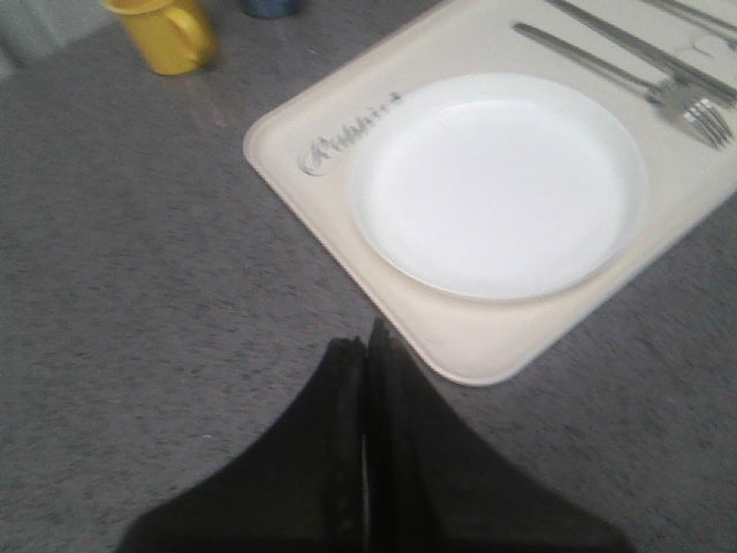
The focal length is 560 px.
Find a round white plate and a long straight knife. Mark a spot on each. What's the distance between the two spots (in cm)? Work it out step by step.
Round white plate: pixel (498, 187), depth ≈ 38.0 cm
Long straight knife: pixel (720, 91), depth ≈ 39.5 cm
Offset in the image plane ≈ 17.1 cm
Depth offset = 39.5 - 38.0 = 1.5 cm
Straight-line distance = √(offset in the image plane² + depth offset²) = √(17.1² + 1.5²) = 17.2 cm
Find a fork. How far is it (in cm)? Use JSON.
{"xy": [682, 103], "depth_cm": 39.7}
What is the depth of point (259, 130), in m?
0.444
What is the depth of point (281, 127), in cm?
45.2
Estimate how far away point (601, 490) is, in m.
0.270
